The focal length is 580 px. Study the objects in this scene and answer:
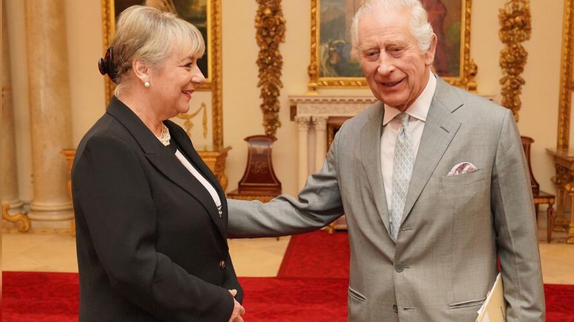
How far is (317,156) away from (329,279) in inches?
105

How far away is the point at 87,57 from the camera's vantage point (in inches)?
353

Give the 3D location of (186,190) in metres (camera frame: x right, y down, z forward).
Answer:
(-0.35, 0.10, 2.06)

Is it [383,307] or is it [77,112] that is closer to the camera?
[383,307]

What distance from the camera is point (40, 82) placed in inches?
334

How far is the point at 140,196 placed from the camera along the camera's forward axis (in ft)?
6.15

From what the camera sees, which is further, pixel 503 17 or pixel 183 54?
pixel 503 17

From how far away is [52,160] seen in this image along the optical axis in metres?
8.64

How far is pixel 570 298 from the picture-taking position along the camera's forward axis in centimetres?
559

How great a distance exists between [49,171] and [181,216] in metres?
7.38

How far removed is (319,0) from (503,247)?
701cm

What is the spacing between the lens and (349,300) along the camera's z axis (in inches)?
91.2

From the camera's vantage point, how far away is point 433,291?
6.70ft

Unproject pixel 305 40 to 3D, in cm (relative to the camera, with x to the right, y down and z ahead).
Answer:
(28, -180, 870)

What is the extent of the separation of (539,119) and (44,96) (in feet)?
23.8

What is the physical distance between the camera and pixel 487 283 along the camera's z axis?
2083mm

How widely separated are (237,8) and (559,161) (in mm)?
5140

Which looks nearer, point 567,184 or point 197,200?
point 197,200

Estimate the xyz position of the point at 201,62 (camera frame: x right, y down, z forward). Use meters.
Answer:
(-1.28, -1.47, 8.73)

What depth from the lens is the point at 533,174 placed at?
8639 millimetres

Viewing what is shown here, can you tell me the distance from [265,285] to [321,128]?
10.1 feet
